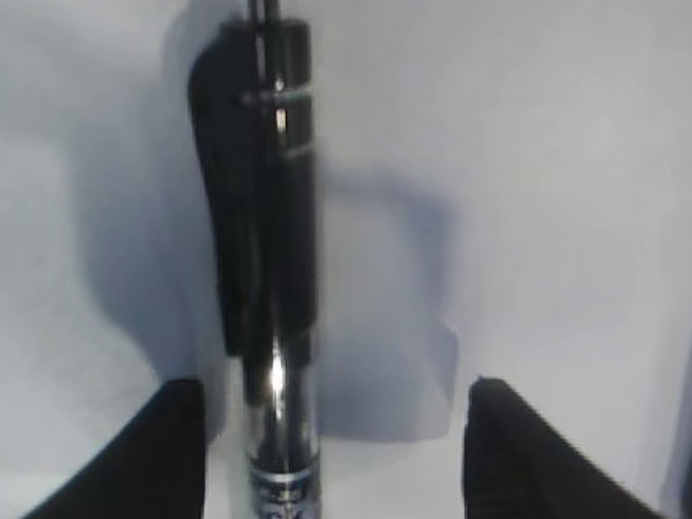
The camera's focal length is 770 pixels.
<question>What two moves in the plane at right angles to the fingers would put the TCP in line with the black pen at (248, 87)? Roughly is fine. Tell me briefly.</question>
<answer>1 centimetre to the left and 6 centimetres up, roughly.</answer>
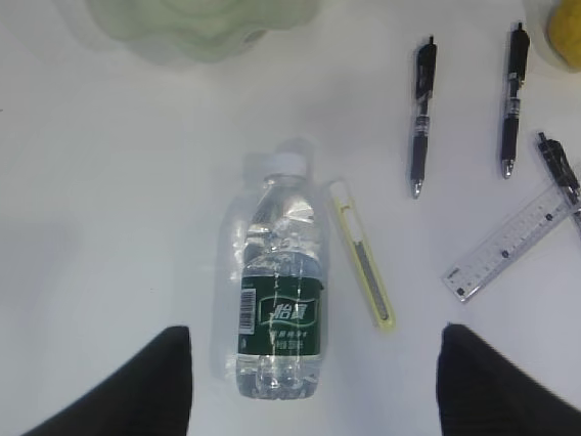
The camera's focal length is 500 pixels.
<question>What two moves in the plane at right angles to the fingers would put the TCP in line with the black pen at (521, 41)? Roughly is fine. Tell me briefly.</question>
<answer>19 centimetres to the right and 7 centimetres up, roughly.</answer>
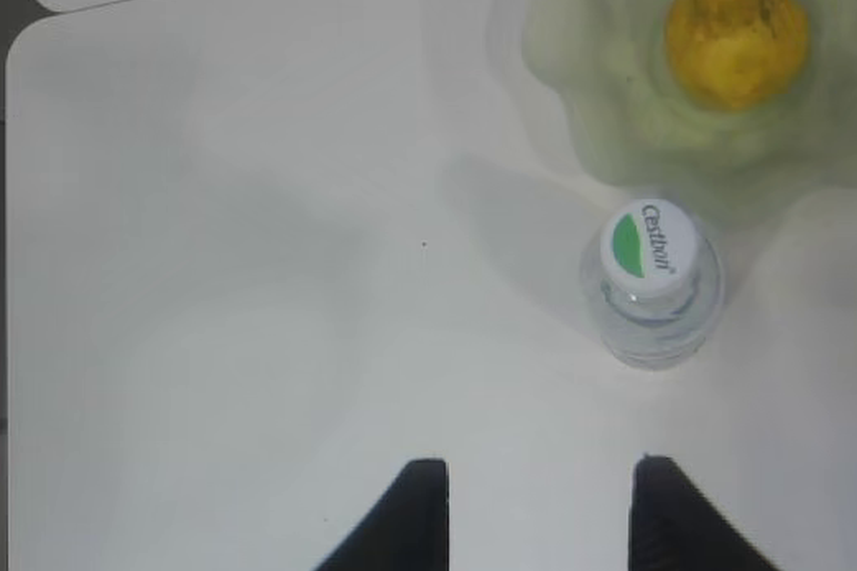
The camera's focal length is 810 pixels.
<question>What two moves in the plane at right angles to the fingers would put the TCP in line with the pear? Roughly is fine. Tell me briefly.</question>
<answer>10 centimetres to the right and 6 centimetres up, roughly.</answer>
